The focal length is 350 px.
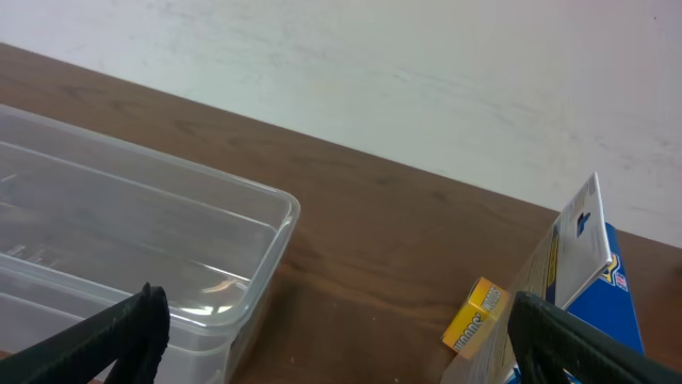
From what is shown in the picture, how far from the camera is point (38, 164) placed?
11.13 inches

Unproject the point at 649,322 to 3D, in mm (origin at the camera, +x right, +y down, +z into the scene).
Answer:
(368, 156, 404)

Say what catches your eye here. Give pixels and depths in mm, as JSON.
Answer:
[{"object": "small yellow box", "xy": [474, 314], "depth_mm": 278}, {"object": "blue box", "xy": [617, 288], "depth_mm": 137}]

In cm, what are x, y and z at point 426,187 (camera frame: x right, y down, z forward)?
(14.5, -0.5, 56.4)

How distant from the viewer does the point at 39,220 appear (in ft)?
1.034

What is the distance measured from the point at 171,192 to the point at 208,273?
3.15 inches

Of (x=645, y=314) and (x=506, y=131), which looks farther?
(x=506, y=131)

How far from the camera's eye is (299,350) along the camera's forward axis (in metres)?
0.271

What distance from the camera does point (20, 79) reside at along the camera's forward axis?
0.547m

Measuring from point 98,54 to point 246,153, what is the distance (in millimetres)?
370

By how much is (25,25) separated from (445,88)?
75.5 centimetres

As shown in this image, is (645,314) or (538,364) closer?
(538,364)

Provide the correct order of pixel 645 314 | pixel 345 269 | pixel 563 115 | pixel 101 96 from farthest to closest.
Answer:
pixel 101 96 > pixel 563 115 > pixel 645 314 > pixel 345 269

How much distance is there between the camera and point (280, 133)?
601mm

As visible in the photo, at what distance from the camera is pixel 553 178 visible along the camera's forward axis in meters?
0.573

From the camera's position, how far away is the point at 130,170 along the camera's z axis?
0.900 feet

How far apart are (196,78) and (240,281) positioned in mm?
439

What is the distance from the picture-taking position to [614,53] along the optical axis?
475mm
